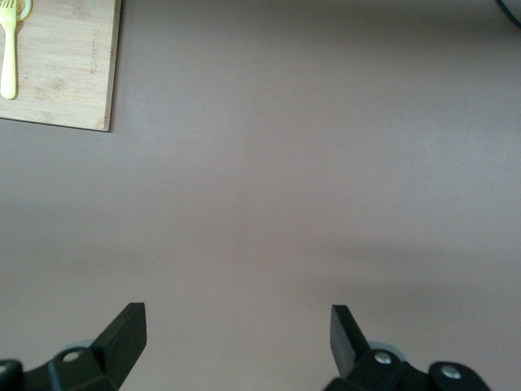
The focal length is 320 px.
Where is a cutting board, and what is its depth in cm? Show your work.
Pixel: (67, 38)
Opposite edges: (17, 56), (113, 65)
Size in pixels = √((113 - 17)² + (65 - 56)²) = 96 px
Actual size ≈ 16.0 cm
Distance = focal length · actual size / size in pixels = 320 · 16.0 / 96 = 53.3 cm
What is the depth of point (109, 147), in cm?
53.2
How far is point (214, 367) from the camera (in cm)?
55.6
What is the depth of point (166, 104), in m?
0.523
